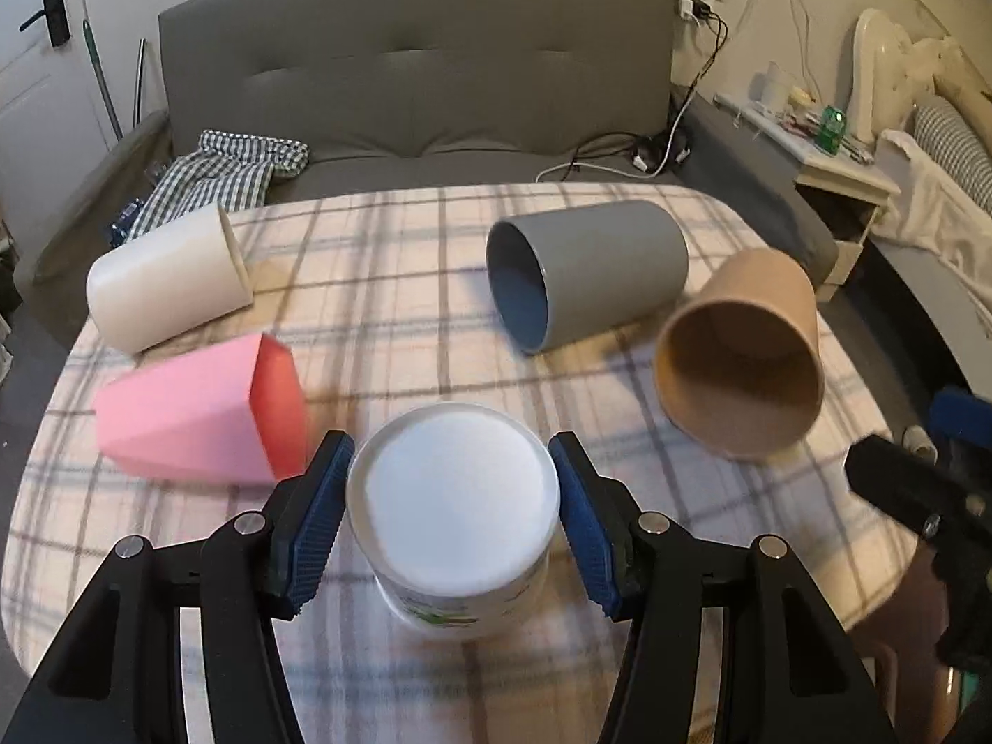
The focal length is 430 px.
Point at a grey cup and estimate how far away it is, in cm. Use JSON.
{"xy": [575, 273], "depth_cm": 18.7}
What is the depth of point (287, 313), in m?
0.254
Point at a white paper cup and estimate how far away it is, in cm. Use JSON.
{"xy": [451, 491], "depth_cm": 9.3}
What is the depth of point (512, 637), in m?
0.133
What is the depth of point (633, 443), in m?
0.190
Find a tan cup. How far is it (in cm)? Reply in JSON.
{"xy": [738, 368], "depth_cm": 21.4}
